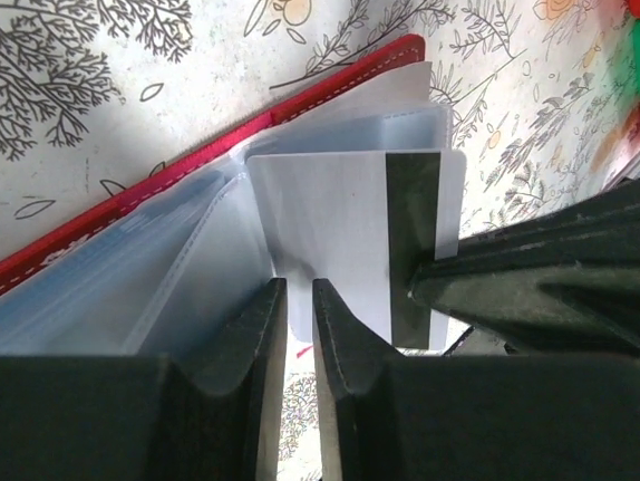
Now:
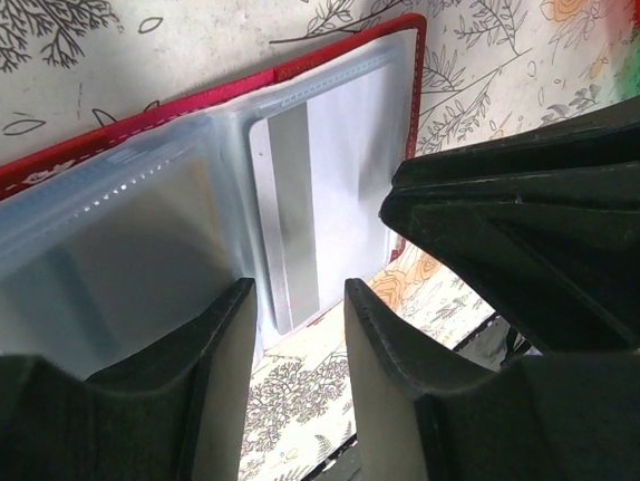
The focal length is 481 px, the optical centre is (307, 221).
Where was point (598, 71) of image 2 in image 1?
[591, 60]
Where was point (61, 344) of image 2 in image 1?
hidden
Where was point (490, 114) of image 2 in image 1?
[487, 118]
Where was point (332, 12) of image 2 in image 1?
[330, 49]
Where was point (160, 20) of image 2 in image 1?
[160, 86]
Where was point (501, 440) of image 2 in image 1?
on the gripper
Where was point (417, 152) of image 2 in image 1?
hidden
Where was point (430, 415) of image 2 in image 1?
on the gripper
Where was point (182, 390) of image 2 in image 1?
on the gripper
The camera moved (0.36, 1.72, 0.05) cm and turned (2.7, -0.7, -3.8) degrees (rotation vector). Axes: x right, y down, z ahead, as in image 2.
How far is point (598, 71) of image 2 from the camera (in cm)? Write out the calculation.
Same point in image 1: (591, 60)
Lens distortion: small
Corrected for the turn = (591, 60) rotated by (-2.7, 0.7, 3.8) degrees = (604, 103)
Parallax in y = 103 - 71 = 32 px
Pixels from centre = 103 - 221 = -118 px
Depth = (focal length × move down - pixels from centre × move ahead) / parallax = (481 × 1.72 - (-118) × 0.05) / 32 = (827.32 - (-5.9)) / 32 = 833.22 / 32 = 26.0 cm
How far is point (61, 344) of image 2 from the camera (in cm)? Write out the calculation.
Same point in image 1: hidden, so can't triangulate
Depth ≈ 11.2 cm
